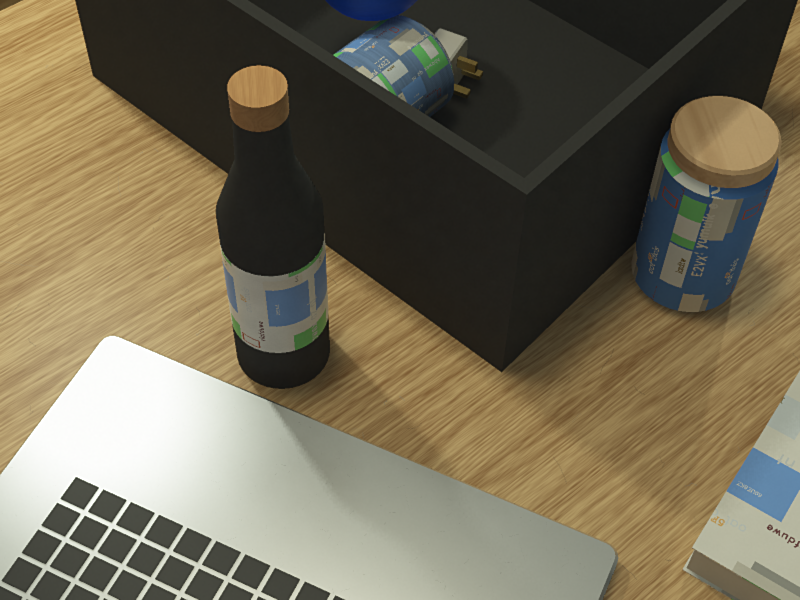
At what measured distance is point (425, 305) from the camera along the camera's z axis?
2.746ft

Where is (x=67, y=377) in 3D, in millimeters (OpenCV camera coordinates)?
(-210, 49, 814)

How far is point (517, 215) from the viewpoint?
0.703 meters

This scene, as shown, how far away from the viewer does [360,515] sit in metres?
0.746

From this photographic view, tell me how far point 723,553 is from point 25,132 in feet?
1.872

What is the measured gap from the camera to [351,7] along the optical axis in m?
0.885

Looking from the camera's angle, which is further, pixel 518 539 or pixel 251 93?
pixel 518 539

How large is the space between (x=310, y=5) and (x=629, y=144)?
1.187 feet

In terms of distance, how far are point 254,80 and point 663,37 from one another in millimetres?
419

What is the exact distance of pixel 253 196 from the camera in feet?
2.243

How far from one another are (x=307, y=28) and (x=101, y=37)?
16.6cm

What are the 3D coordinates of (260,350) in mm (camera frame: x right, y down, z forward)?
(-84, 31, 781)

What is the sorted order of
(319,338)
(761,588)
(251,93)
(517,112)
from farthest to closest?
1. (517,112)
2. (319,338)
3. (761,588)
4. (251,93)

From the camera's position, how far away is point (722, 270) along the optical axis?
813mm

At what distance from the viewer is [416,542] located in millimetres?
736

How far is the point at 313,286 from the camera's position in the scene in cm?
74.5

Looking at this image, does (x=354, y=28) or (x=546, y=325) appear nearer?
(x=546, y=325)
